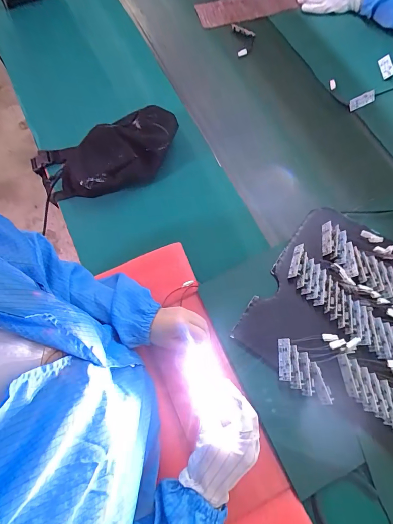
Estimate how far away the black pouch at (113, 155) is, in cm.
65.8
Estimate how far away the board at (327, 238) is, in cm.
57.4
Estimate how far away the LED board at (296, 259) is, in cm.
55.6
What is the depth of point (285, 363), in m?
0.499
